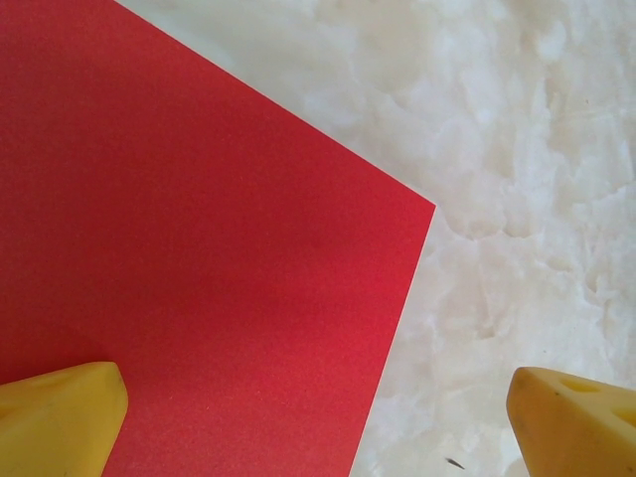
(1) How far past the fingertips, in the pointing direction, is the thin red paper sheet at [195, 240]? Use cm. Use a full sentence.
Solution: The remaining forward travel before the fingers are even with the thin red paper sheet at [195, 240] is 2.1cm.
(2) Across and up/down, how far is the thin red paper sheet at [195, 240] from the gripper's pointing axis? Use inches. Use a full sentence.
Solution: The sideways and vertical offset from the gripper's axis to the thin red paper sheet at [195, 240] is 1.2in to the left and 1.1in up.
